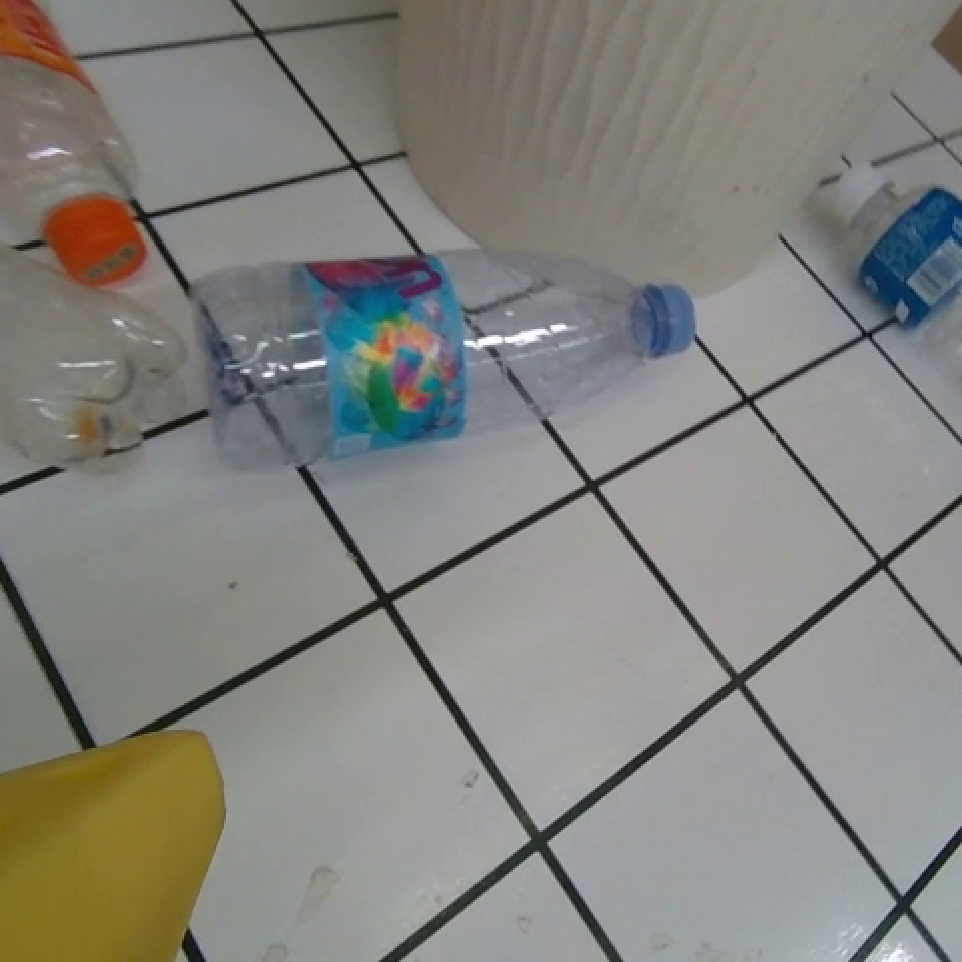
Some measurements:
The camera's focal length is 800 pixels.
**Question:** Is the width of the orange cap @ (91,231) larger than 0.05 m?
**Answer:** no

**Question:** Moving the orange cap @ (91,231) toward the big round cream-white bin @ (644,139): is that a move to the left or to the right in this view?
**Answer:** right

